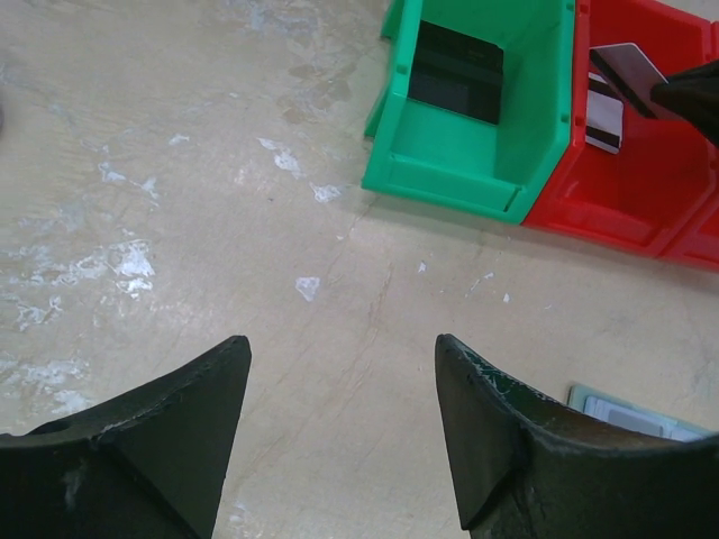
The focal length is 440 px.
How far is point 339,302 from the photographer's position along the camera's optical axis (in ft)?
0.99

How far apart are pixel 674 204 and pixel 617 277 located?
7.1 centimetres

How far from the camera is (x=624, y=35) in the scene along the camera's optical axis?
342 mm

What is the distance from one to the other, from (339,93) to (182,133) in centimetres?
11.8

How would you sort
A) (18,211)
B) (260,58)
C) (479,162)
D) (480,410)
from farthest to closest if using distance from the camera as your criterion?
(479,162) → (260,58) → (18,211) → (480,410)

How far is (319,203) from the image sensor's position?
311 millimetres

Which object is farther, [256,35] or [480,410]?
[256,35]

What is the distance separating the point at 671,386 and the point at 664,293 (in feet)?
0.26

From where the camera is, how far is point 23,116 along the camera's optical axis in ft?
0.90

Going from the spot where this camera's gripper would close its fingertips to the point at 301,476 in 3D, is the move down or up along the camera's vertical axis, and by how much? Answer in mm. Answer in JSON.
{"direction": "down", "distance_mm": 104}

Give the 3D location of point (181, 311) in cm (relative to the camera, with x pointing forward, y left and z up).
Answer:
(27.5, 11.6, -2.4)

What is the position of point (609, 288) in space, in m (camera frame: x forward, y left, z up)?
(0.359, -0.202, -0.012)

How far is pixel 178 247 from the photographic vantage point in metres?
0.28

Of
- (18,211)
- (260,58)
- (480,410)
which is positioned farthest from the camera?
(260,58)

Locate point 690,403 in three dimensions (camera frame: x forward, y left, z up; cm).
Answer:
(35.8, -27.0, -10.8)

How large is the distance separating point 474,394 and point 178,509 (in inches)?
2.66

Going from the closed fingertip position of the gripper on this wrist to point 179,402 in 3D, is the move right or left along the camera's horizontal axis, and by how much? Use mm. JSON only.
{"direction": "left", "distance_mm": 31}

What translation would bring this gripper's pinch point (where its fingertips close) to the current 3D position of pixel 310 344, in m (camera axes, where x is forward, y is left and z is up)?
(0.143, 0.028, -0.022)

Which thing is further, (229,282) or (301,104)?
(301,104)

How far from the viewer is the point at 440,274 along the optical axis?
32.4 cm

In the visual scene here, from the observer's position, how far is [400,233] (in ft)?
1.06

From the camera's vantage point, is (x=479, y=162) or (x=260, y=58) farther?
(x=479, y=162)

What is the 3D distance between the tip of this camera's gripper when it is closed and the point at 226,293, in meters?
0.16

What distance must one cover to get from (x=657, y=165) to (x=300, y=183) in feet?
0.93

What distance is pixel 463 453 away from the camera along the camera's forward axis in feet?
0.36

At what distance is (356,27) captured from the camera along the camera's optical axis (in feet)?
1.14

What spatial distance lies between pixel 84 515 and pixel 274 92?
0.31 m
